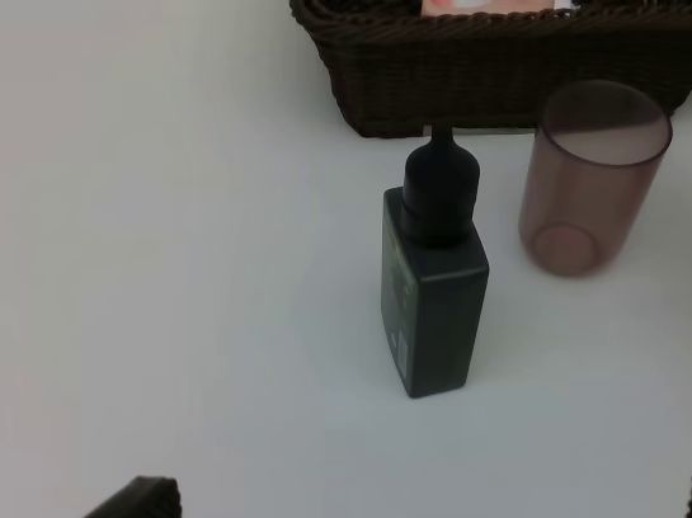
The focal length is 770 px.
**Question:** Suppose the picture is shown in a mirror. Does the mauve cup then appear on the left? Return JSON.
**Answer:** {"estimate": "yes"}

**Question:** Someone directly behind the camera, looking where it looks, wants to face the mauve cup. Should they turn left or right? Return JSON.
**Answer:** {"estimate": "right"}

